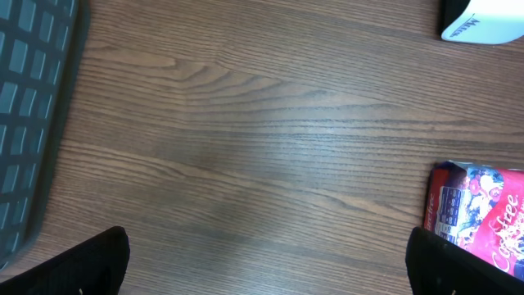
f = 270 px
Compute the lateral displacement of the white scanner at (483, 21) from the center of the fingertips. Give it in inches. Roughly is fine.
Right: 9in
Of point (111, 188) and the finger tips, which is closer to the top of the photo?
Point (111, 188)
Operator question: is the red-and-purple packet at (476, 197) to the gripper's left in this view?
No
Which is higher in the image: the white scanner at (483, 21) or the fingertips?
The white scanner at (483, 21)
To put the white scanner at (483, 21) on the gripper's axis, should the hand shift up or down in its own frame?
Up
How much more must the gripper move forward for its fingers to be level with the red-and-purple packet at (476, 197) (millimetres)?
146mm
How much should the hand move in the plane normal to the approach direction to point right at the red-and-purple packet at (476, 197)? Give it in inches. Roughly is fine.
Right: 8in; down: 4in
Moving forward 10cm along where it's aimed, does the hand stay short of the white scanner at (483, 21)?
Yes
